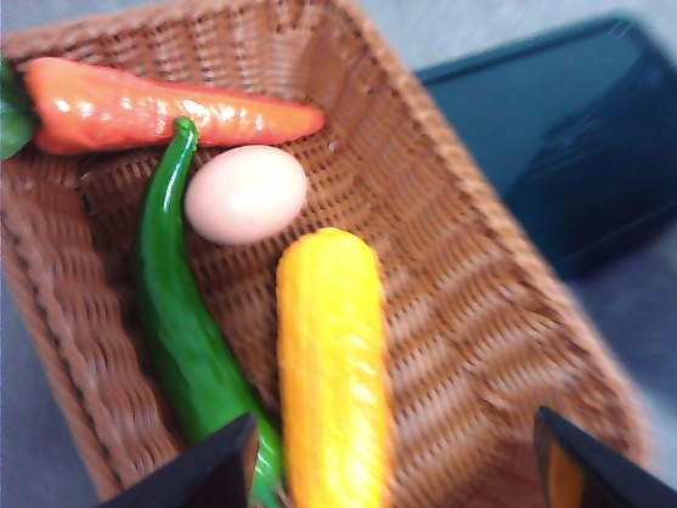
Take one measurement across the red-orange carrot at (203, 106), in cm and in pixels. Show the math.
Real size ≈ 13.6 cm
Edge pixels: (34, 106), (310, 106)
Size in pixels = 310 - 34 = 276 px
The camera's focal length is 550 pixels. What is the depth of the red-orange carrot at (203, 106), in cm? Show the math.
Distance = focal length × real size / size in pixels = 550 × 13.6 / 276 = 27.1 cm
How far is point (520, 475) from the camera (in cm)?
25.4
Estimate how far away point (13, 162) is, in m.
0.228
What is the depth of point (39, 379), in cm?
25.3
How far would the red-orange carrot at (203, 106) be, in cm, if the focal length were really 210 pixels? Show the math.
Distance = focal length × real size / size in pixels = 210 × 13.6 / 276 = 10.3 cm
